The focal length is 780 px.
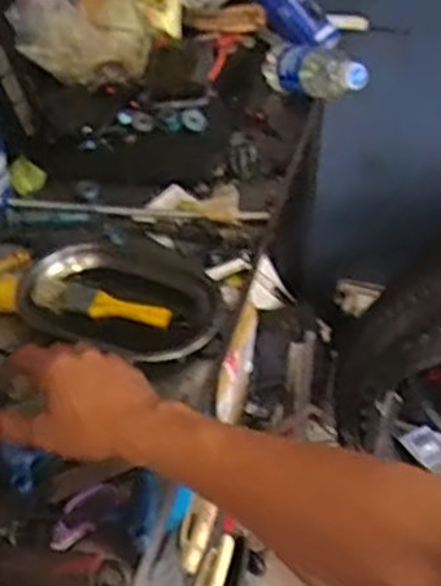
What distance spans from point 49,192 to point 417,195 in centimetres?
70.8

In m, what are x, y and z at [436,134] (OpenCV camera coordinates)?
(0.365, -0.267, 1.351)

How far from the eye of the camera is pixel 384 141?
1386mm

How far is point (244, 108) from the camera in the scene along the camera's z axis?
1.082 meters

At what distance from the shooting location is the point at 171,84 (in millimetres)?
1162

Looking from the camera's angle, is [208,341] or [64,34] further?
[64,34]

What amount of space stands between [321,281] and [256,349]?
237 mm

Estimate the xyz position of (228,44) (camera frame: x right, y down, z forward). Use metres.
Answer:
(0.011, -0.347, 1.119)

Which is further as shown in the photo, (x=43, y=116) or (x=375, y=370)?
(x=375, y=370)

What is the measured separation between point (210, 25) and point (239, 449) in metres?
0.791

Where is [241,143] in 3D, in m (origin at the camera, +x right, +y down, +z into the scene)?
(0.026, -0.185, 0.983)

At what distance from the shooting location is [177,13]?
3.654 feet

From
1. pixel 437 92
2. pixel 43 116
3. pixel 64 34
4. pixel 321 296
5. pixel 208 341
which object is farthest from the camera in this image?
pixel 321 296

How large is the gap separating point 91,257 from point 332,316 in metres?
0.833

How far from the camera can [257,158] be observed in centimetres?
100.5

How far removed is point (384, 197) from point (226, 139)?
1.807 ft

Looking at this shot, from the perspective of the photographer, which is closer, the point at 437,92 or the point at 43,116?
the point at 43,116

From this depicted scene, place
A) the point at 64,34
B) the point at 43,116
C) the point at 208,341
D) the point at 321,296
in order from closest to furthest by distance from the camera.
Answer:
the point at 208,341
the point at 43,116
the point at 64,34
the point at 321,296

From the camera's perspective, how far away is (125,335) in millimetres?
804

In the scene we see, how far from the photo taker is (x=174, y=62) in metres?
1.148

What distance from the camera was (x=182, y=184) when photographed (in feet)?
3.302

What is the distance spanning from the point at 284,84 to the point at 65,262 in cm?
43.1

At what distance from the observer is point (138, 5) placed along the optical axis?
1.106m
